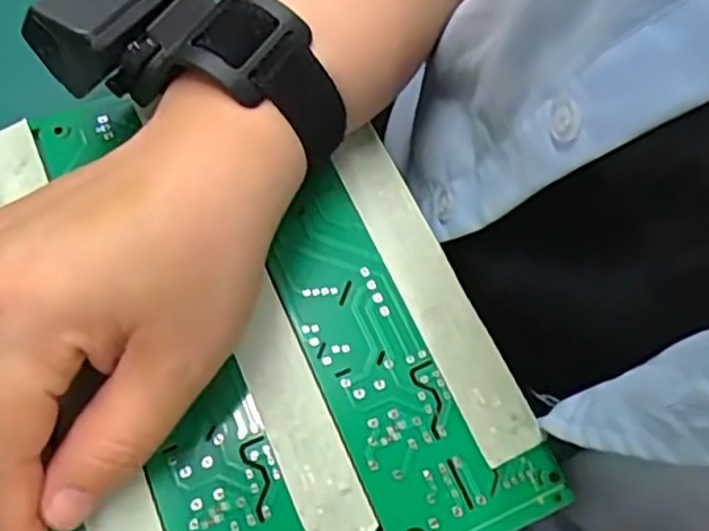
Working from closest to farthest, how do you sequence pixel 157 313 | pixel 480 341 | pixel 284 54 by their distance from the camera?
pixel 157 313 < pixel 284 54 < pixel 480 341

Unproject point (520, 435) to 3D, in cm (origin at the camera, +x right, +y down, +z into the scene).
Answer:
(5.1, 5.2, 23.8)

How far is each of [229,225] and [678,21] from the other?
120 mm

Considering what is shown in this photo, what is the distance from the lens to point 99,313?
0.617ft

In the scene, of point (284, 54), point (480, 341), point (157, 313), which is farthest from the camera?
point (480, 341)

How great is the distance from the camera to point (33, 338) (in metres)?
0.183

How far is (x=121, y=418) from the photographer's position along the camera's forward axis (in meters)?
0.201

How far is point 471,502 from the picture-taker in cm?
23.0

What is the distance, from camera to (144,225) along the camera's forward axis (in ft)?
0.627

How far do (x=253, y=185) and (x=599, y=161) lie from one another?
9.2cm

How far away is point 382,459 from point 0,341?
0.377 feet

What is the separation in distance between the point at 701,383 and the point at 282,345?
12.6cm

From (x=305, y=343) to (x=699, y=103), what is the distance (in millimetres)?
137

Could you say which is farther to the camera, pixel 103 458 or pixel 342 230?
pixel 342 230

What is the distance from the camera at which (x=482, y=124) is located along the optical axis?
0.242 meters

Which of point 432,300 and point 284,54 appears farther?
point 432,300

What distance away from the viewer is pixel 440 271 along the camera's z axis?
0.841 ft

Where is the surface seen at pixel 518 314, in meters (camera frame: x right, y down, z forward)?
(0.053, 0.016, 0.246)

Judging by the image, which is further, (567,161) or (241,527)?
(241,527)

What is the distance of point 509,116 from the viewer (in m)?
0.222

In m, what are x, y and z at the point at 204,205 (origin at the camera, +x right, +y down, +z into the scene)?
(-0.041, -0.016, 0.200)

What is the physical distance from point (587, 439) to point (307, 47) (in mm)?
137

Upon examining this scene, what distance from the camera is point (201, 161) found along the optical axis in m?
0.207
